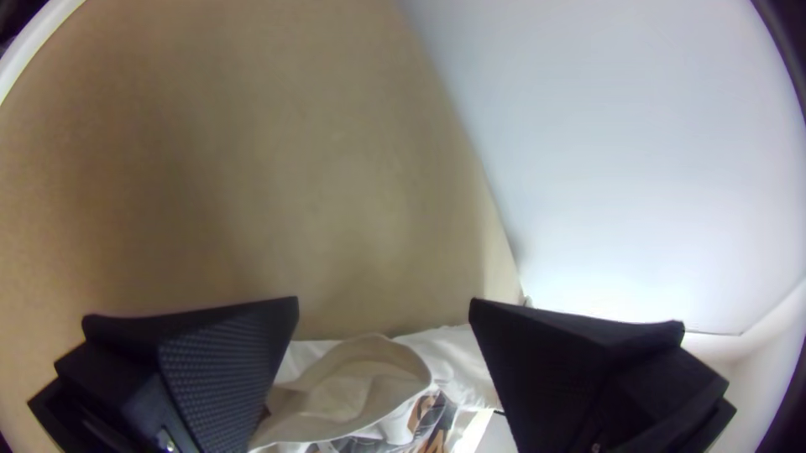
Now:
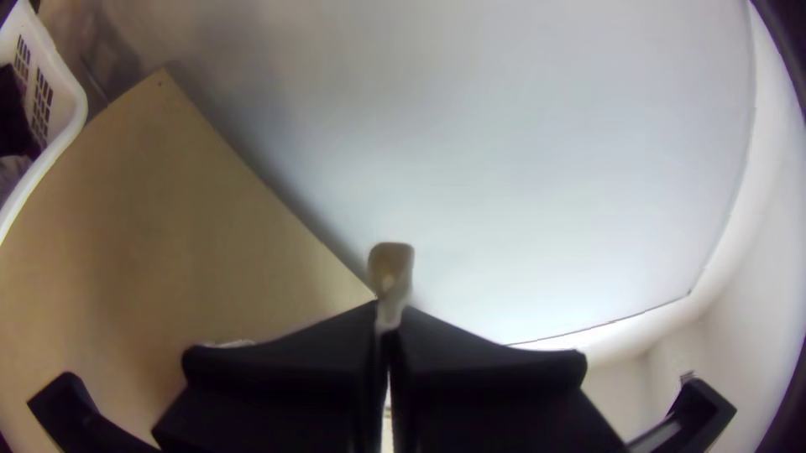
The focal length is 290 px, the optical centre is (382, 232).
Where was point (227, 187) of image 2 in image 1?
[401, 68]
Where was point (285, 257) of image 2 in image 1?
[451, 180]
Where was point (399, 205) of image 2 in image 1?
[566, 147]
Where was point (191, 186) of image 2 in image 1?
[355, 52]
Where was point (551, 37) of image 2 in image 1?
out of view
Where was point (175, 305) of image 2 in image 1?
[311, 247]
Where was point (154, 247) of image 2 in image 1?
[286, 143]
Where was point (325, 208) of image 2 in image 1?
[478, 124]
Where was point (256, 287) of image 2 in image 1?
[419, 218]
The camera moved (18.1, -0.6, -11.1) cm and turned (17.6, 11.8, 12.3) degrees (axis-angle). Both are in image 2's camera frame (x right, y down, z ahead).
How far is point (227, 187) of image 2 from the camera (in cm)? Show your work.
Match in image 1: (401, 68)
Lens distortion: too large to triangulate
Depth: about 41.4 cm
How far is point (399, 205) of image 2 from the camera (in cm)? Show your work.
Match in image 1: (566, 147)
Lens distortion: too large to triangulate
Depth: about 65.5 cm
